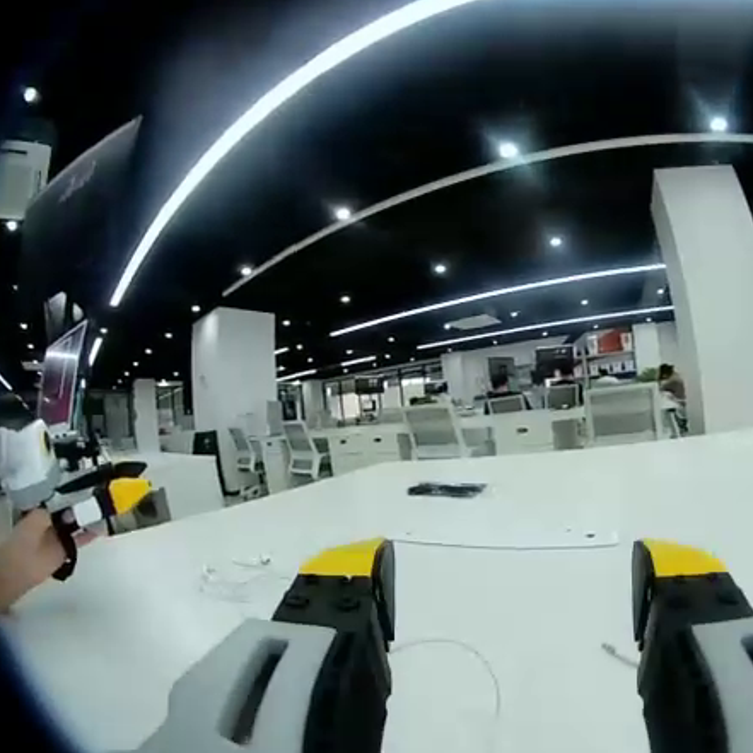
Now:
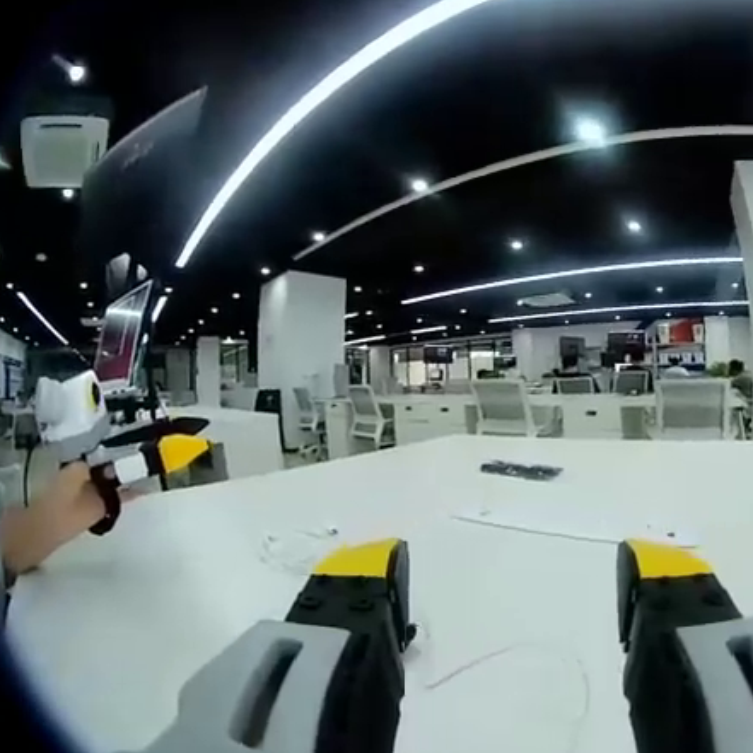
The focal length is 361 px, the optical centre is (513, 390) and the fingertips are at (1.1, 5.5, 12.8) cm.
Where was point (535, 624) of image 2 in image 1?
[458, 629]
